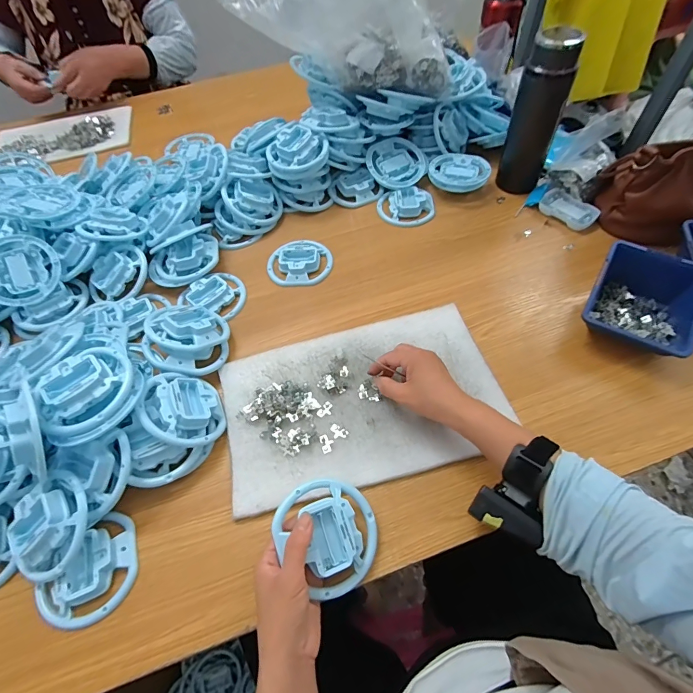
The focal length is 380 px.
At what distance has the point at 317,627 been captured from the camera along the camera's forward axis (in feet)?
1.097

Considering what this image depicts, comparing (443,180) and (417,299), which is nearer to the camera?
(417,299)

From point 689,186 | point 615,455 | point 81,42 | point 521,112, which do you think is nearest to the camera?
point 615,455

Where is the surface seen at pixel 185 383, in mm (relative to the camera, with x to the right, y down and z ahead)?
(-194, 45, 468)

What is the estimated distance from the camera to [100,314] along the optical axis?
0.557 meters

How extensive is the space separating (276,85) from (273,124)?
0.442m

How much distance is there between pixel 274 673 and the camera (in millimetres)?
293

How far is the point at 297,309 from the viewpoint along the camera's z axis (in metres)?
0.575

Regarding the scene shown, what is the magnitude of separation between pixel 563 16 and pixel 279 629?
1.978m

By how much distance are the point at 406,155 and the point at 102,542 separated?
2.375 feet

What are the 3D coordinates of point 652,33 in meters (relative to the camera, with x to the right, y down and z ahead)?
(1.119, -1.143, 1.391)

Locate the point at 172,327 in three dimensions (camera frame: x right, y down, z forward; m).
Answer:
(-0.218, -0.023, 0.489)

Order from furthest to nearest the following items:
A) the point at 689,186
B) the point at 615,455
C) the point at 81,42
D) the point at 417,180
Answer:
the point at 81,42
the point at 417,180
the point at 689,186
the point at 615,455

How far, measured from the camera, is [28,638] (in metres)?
0.375

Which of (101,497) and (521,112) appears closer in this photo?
(101,497)

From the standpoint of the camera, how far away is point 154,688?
0.828 meters

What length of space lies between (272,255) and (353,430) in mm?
333

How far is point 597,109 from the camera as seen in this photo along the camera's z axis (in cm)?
68.1

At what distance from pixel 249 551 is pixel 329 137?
0.628 meters

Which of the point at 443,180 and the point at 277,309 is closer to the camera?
the point at 277,309

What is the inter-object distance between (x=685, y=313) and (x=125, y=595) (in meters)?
0.716

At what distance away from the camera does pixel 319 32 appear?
63.8 cm

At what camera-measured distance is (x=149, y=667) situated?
352mm
